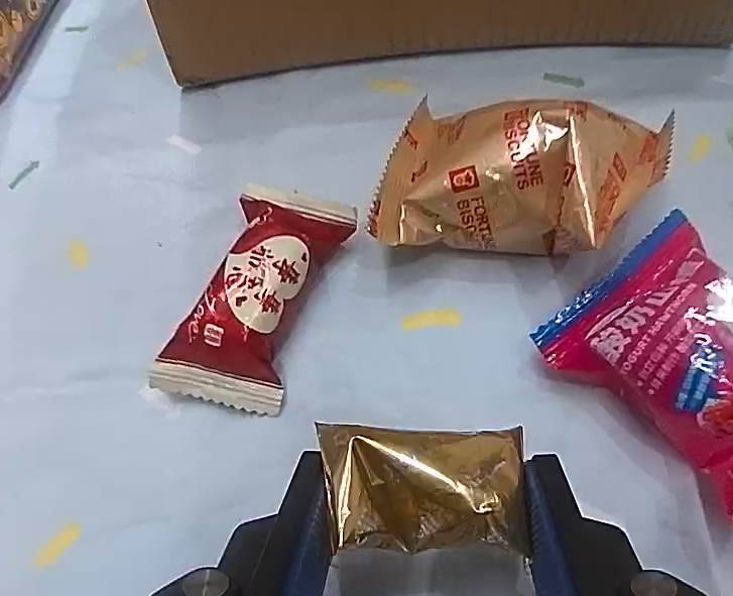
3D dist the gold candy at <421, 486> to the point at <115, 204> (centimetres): 15
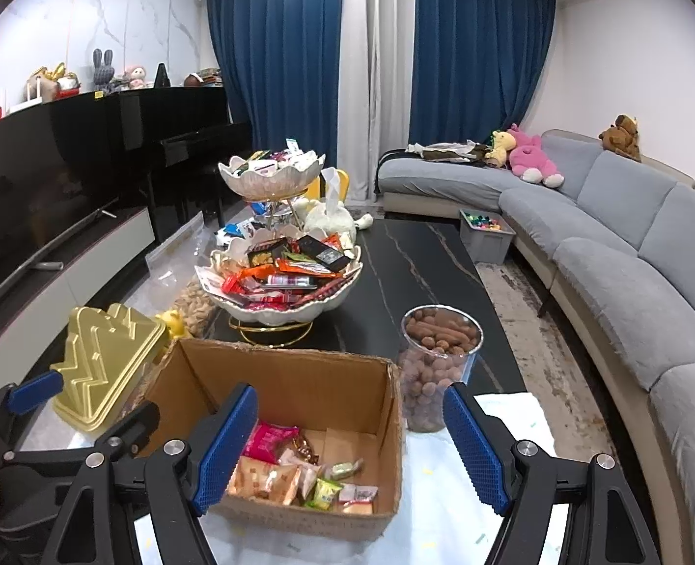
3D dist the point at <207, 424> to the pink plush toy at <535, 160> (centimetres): 232
